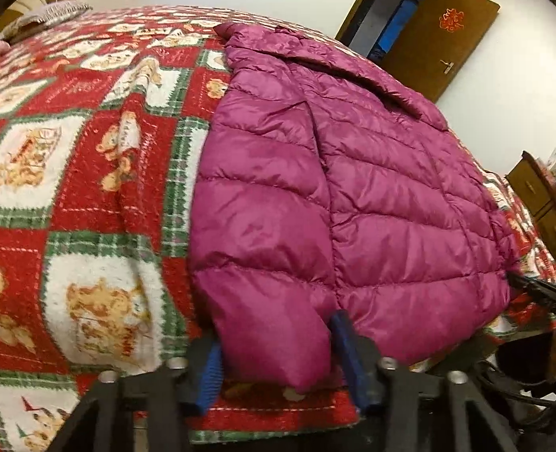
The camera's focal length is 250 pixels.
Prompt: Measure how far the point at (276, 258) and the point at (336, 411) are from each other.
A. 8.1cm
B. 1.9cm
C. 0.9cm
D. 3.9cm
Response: A. 8.1cm

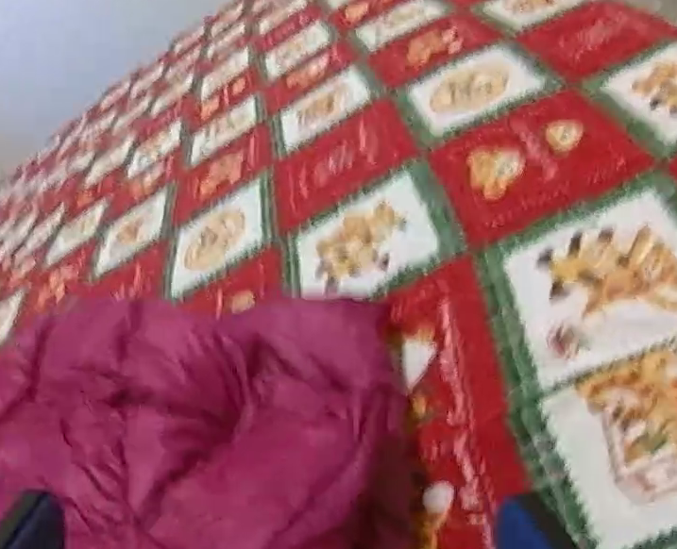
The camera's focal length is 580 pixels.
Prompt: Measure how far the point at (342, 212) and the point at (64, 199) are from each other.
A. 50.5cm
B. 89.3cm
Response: A. 50.5cm

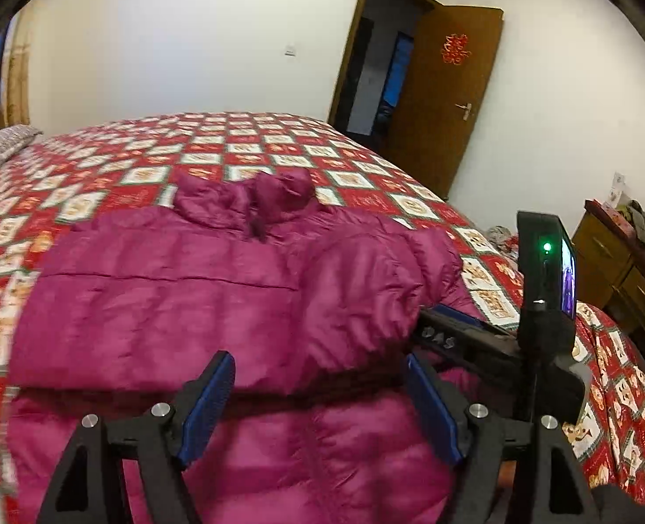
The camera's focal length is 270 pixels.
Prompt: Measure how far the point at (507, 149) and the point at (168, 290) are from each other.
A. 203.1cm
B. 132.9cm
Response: A. 203.1cm

